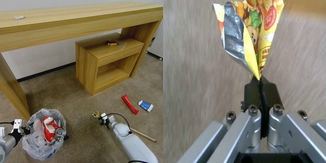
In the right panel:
Looking through the camera, the yellow wrapper at (252, 33) is about 12.9 centimeters away.
Comparing the surface at (283, 93) and the surface at (269, 112), the more distant object is the surface at (283, 93).
The yellow wrapper at (252, 33) and the surface at (219, 106) are 11.5 centimeters apart.
